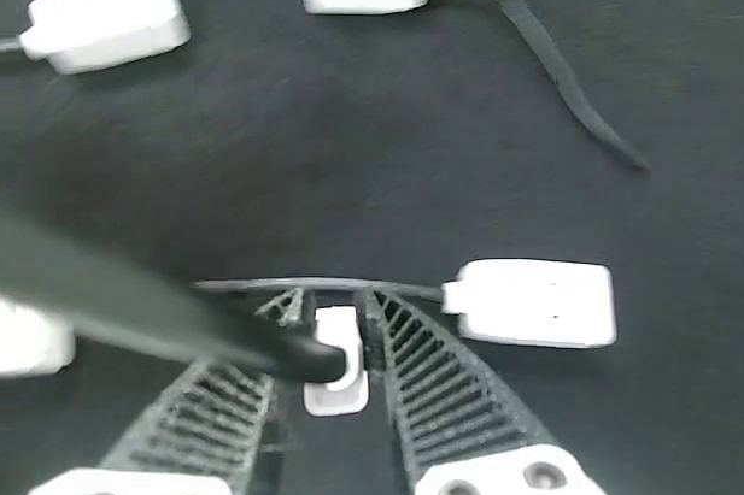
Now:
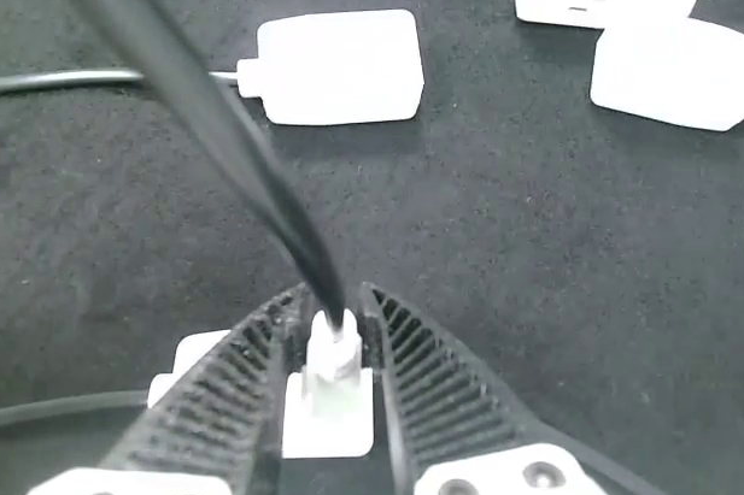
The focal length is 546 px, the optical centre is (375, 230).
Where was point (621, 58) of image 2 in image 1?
out of view
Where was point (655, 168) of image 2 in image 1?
[367, 46]
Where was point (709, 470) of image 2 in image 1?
[442, 233]
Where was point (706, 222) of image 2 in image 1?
[409, 74]
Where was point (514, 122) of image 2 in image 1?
[257, 36]
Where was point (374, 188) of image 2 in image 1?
[158, 103]
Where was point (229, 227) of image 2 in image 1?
[48, 154]
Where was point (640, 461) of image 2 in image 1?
[392, 239]
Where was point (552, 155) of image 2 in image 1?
[290, 53]
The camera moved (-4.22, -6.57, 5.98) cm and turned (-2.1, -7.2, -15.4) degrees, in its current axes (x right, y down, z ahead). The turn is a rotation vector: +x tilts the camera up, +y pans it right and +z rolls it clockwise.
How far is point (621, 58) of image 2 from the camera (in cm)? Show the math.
In image 1: out of view, so can't triangulate
Estimated depth ~ 17.4 cm
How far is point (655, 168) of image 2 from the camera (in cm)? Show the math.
In image 1: (367, 46)
Lens distortion: small
With the camera's turn undone = (367, 46) rotated by (2.1, 7.2, 15.4) degrees = (489, 35)
Parallax in x = 489 - 655 = -166 px
Pixels from centre = 489 - 375 = 114 px
Depth = (focal length * move right - pixels from centre * move ahead) / parallax = (546 * (-4.22) - 114 * 5.98) / (-166) = (-2304.12 - 681.72) / (-166) = -2985.84 / (-166) = 18.0 cm
